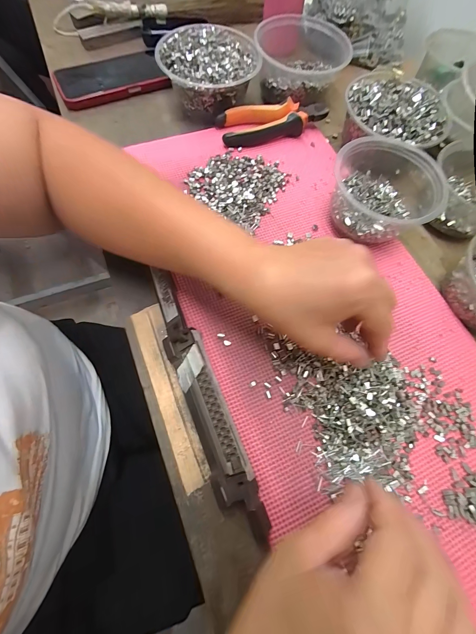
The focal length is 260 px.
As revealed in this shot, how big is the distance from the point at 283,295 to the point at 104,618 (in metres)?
0.39

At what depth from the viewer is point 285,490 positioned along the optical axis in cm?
21.7

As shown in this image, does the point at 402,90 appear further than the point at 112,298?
No

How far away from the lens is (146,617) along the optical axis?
10.85 inches

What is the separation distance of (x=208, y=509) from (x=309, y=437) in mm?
106

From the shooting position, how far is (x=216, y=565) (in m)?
0.21

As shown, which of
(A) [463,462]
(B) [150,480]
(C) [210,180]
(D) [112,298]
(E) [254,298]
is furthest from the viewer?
(D) [112,298]

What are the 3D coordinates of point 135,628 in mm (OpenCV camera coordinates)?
(-107, 324, 270)

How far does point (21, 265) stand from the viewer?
3.431 ft

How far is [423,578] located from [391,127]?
421 mm

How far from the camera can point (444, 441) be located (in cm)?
23.4

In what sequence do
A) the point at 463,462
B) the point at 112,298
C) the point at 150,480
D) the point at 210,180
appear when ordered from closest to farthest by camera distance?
1. the point at 463,462
2. the point at 210,180
3. the point at 150,480
4. the point at 112,298

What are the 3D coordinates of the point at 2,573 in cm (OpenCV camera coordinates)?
(-14.7, 16.1, 16.3)

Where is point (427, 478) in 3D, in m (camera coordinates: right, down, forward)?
(0.164, 0.141, 0.225)

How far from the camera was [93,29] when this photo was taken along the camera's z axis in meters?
0.43

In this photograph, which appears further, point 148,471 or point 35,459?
point 148,471

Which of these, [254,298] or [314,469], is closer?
[254,298]

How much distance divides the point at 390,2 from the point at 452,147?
31.2cm

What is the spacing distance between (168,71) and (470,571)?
59.9 centimetres

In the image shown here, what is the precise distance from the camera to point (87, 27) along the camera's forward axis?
432 millimetres

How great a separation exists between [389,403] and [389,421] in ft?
0.05

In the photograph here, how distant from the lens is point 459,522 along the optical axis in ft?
0.70

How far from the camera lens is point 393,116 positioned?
32.0 cm
